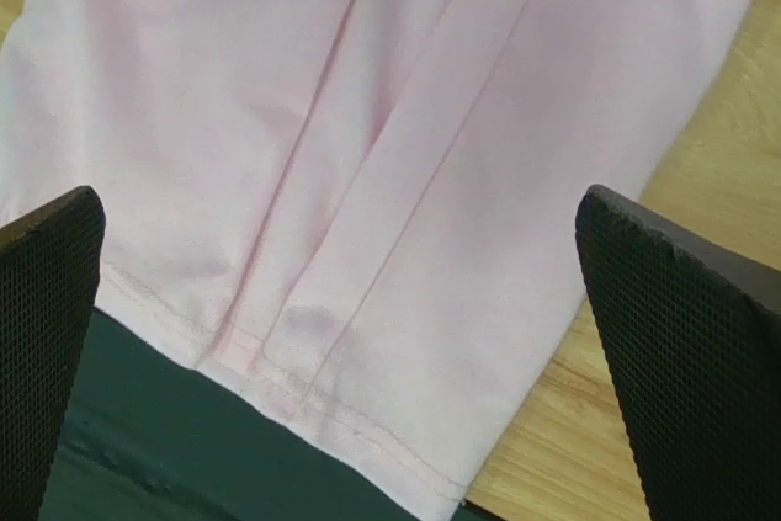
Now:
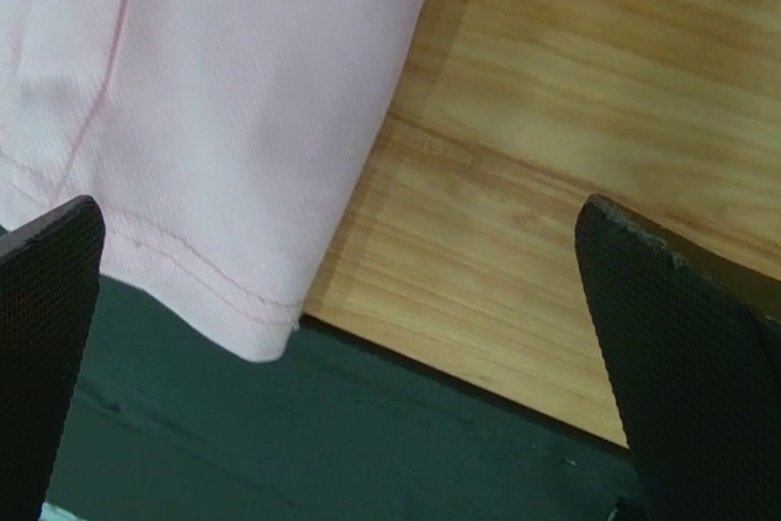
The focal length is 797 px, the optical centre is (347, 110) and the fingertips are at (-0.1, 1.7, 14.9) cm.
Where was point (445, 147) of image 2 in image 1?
[579, 381]
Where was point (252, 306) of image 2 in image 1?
[442, 485]
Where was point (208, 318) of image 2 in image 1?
[406, 493]
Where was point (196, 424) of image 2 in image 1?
out of view
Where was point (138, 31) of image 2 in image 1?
[386, 286]
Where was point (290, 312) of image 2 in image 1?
[462, 491]
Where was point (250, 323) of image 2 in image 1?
[437, 498]
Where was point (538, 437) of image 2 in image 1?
out of view
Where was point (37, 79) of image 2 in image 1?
[303, 309]
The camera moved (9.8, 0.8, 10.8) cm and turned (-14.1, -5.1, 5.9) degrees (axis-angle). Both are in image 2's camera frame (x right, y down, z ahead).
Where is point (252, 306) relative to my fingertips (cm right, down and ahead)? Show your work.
Same point in image 1: (442, 485)
Lens distortion: small
Corrected for the turn = (442, 485) rotated by (14.1, 5.1, -5.9) degrees = (531, 256)
Disparity in x = 531 − 252 = 279 px
Pixels from centre = 531 − 347 = 184 px
Depth = (focal length × move right − pixels from centre × move ahead) / disparity = (797 × 9.8 − 184 × 10.8) / 279 = (7810.6 − 1987.2) / 279 = 5823.4 / 279 = 20.9 cm
Right of the camera = (x − centre x) × depth / focal length = (252 − 347) × 20.9 / 797 = -2.5 cm
Down from the camera = (y − centre y) × depth / focal length = (306 − 110) × 20.9 / 797 = 5.1 cm
From the fingertips = (right, down, depth) − fingertips = (-2.5, 5.1, 20.9) − (-0.1, 1.7, 14.9) = (-2.4, 3.4, 6.0) cm
Between the fingers? no
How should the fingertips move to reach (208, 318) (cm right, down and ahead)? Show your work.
Same point in image 1: (406, 493)
Lens distortion: small
Corrected for the turn = (406, 493) rotated by (14.1, 5.1, -5.9) degrees = (498, 266)
Disparity in x = 498 − 208 = 290 px
Pixels from centre = 498 − 347 = 151 px
Depth = (focal length × move right − pixels from centre × move ahead) / disparity = (797 × 9.8 − 151 × 10.8) / 290 = (7810.6 − 1630.8) / 290 = 6179.8 / 290 = 21.3 cm
Right of the camera = (x − centre x) × depth / focal length = (208 − 347) × 21.3 / 797 = -3.7 cm
Down from the camera = (y − centre y) × depth / focal length = (318 − 110) × 21.3 / 797 = 5.6 cm
From the fingertips = (right, down, depth) − fingertips = (-3.7, 5.6, 21.3) − (-0.1, 1.7, 14.9) = (-3.6, 3.9, 6.4) cm
Between the fingers? no
